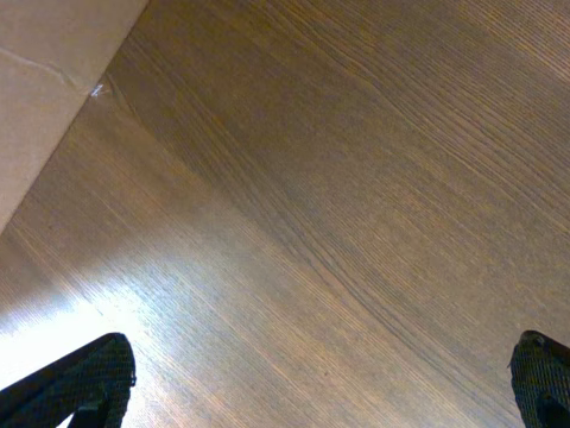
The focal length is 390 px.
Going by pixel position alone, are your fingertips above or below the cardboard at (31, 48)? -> Below.
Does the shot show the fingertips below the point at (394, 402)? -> No.
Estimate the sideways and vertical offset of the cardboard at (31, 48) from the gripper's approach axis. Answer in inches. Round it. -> Left by 11 inches, then up by 2 inches.
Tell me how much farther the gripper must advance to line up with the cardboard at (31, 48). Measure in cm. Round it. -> 32 centimetres.
